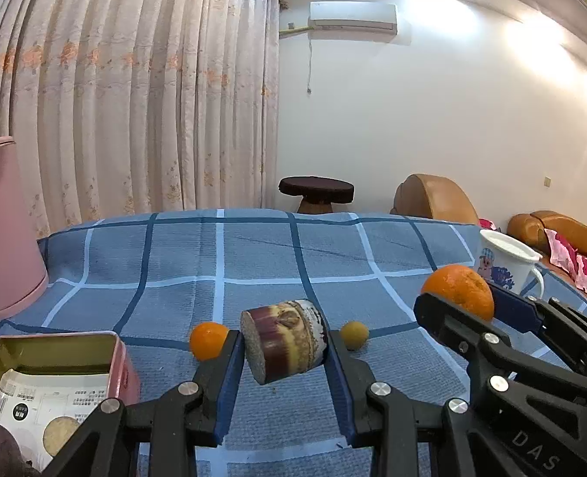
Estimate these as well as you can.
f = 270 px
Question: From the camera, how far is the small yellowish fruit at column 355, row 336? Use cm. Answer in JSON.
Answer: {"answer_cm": 22.0}

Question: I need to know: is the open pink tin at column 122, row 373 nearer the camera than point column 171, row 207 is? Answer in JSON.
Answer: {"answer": true}

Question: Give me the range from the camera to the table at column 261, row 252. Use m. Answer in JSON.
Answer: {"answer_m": 0.353}

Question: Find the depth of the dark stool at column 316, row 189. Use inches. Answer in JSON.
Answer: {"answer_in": 80.0}

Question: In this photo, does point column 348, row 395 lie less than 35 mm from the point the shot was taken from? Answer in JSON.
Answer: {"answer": false}

